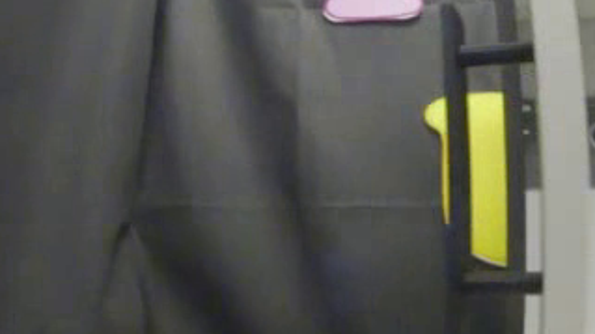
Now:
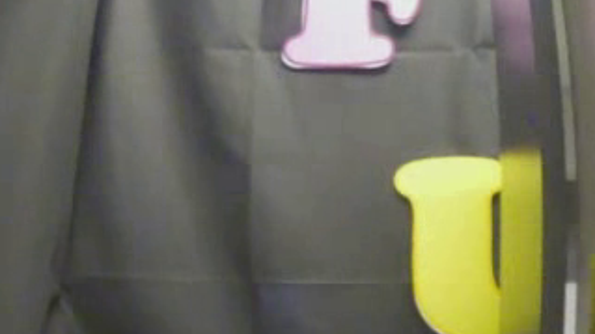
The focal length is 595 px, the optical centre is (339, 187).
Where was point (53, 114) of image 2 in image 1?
[123, 67]
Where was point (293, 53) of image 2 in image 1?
[333, 9]
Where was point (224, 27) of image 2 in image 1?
out of view
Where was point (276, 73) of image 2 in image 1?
[319, 27]
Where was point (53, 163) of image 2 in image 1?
[123, 109]
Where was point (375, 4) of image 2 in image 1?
out of view
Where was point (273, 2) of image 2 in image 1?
out of view
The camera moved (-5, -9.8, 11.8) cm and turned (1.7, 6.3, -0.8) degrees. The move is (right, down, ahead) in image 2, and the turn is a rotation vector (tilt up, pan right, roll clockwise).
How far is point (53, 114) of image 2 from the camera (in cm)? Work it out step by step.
Match in image 1: (123, 67)
Lens distortion: too large to triangulate
Depth by eye ≈ 90.7 cm
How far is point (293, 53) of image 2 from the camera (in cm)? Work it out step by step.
Match in image 1: (333, 9)
Lens distortion: too large to triangulate
Depth by eye ≈ 98.3 cm
